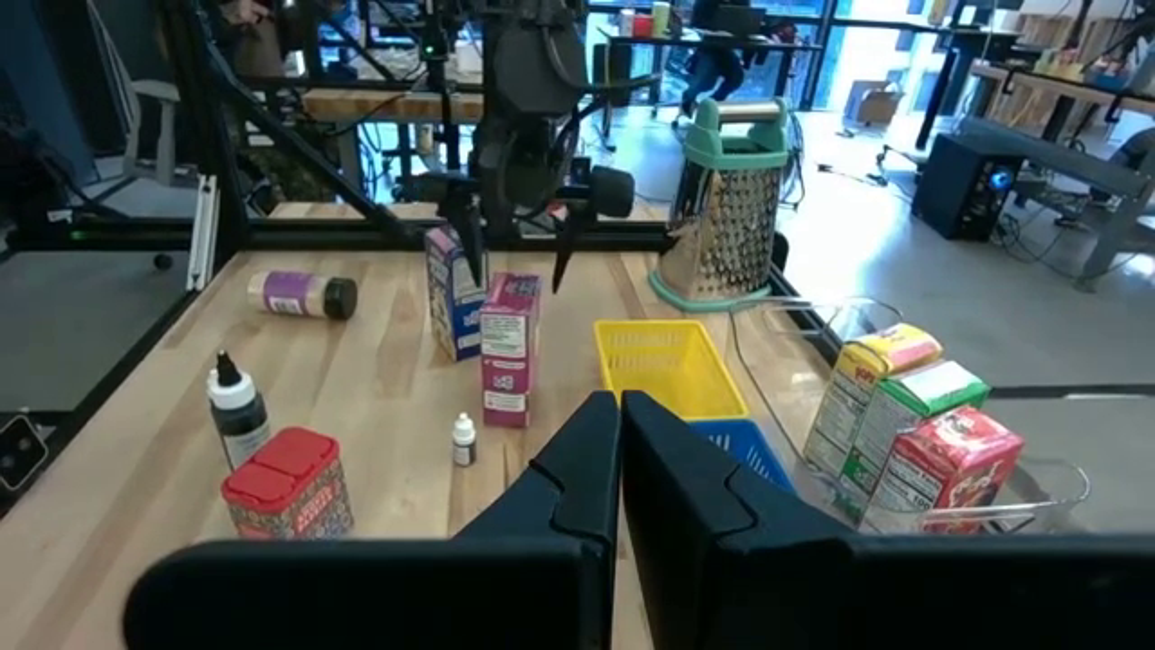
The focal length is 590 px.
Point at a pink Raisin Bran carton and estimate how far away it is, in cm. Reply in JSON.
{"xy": [515, 289], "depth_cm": 49.6}
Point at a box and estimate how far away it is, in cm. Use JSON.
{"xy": [951, 459], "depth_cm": 34.5}
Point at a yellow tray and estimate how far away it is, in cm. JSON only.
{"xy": [659, 354], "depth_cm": 60.4}
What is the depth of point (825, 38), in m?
4.249
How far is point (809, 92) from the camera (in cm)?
455.5
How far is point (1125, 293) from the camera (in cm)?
273.1
